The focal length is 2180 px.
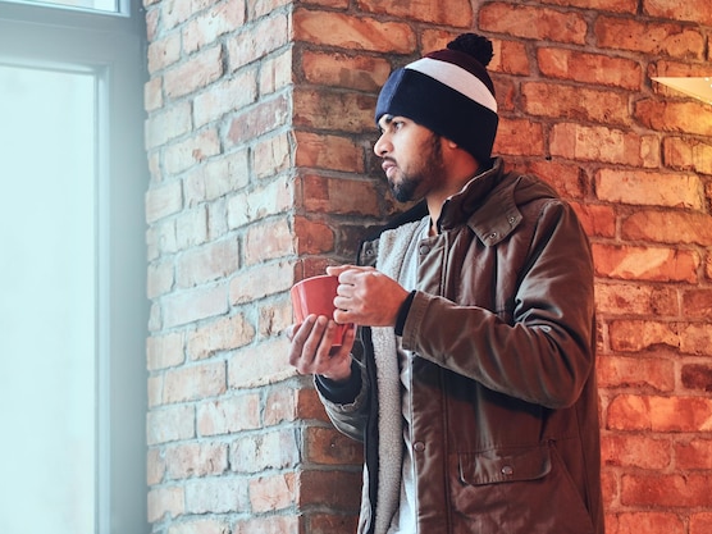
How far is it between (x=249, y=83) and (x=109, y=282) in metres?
0.74

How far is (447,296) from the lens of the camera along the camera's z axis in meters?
3.65

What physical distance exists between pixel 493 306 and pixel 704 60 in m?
1.46

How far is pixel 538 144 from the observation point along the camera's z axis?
4505 millimetres

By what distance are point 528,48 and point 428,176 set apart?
2.56 ft

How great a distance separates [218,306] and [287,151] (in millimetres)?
477

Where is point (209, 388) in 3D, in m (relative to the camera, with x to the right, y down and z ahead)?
(-0.31, 0.26, 4.60)

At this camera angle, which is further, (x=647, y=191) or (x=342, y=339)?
(x=647, y=191)

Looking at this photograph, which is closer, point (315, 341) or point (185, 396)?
point (315, 341)

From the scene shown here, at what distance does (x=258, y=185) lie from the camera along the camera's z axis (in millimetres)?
4385

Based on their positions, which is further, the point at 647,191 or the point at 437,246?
the point at 647,191

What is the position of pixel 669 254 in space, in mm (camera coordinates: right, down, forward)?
(665, -27, 4629)

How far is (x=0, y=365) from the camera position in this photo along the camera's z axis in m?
4.86

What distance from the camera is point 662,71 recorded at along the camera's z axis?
4.76 metres

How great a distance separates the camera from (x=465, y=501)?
3.47 m

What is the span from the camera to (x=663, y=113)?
186 inches

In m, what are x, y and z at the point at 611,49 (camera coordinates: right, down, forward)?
(0.55, -0.47, 4.69)

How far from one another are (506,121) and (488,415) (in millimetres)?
1098

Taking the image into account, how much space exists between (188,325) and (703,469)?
114 centimetres

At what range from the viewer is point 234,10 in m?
4.58

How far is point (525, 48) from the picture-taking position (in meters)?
4.55
